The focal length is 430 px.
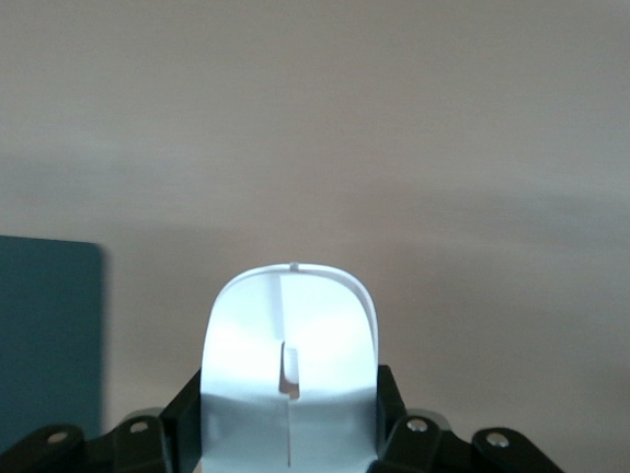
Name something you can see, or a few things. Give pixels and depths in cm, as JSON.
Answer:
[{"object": "mouse", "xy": [290, 393], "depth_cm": 13.9}]

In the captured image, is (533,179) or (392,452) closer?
(392,452)

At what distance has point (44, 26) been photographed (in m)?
0.280

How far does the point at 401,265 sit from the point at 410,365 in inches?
2.81

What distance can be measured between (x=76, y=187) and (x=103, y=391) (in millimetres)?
147

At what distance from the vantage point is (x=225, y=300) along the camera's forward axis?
0.141 meters

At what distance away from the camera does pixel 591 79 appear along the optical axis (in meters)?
0.269

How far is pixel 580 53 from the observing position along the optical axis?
268 mm

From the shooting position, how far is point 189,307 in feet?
0.975

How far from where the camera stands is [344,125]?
279mm

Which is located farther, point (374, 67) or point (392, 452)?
point (374, 67)

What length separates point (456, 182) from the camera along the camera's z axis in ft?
0.918

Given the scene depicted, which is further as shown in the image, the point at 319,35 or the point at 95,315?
the point at 95,315

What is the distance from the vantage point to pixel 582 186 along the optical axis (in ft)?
0.908

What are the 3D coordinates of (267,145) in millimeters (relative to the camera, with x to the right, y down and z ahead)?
(-31, -61, 282)

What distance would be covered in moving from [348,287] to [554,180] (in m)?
0.209

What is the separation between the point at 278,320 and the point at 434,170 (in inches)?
7.17

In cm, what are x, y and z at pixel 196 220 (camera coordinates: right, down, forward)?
(-8.1, -1.1, 29.0)
